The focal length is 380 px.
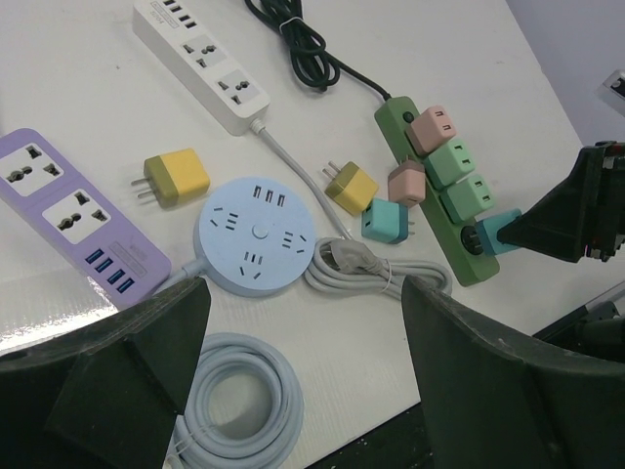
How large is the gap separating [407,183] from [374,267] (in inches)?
4.43

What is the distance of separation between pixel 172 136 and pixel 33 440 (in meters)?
0.346

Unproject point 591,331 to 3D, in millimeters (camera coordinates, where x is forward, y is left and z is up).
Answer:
(485, -353, -120)

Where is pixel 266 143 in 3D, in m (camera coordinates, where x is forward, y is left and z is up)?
(0.409, 0.054, 0.102)

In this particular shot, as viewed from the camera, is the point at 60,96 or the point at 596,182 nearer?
the point at 596,182

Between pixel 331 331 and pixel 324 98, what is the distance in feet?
0.911

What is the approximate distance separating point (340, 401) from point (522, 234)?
0.789 feet

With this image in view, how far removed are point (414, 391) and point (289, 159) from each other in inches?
10.70

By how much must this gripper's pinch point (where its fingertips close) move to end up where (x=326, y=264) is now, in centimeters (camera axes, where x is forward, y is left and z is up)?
(21.1, -1.4, -0.8)

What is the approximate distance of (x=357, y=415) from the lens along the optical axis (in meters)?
0.354

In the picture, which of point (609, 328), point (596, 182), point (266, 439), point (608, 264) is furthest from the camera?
point (608, 264)

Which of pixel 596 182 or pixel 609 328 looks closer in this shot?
pixel 596 182

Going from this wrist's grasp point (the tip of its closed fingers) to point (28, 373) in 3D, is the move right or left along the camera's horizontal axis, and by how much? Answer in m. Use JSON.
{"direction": "left", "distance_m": 0.039}

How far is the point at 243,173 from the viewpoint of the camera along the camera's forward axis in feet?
1.269

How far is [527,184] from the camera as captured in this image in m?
0.577

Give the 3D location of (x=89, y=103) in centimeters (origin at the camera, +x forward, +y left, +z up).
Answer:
(34.5, 20.8, 12.3)

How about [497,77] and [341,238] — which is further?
[497,77]

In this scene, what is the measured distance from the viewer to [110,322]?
0.306 feet

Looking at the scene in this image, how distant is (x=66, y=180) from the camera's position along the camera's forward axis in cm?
28.9

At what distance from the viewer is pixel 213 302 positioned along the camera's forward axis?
1.095 ft

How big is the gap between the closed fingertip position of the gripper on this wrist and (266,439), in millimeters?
192

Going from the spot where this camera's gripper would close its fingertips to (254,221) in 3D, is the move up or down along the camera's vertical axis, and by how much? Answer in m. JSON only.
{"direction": "up", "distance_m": 0.031}

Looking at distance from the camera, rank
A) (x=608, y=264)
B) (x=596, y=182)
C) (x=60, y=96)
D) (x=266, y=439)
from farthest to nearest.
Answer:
1. (x=608, y=264)
2. (x=60, y=96)
3. (x=596, y=182)
4. (x=266, y=439)

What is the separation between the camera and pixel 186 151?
341 mm

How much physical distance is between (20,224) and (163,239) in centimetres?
10.5

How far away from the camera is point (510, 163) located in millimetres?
575

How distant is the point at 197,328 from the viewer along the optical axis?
0.133m
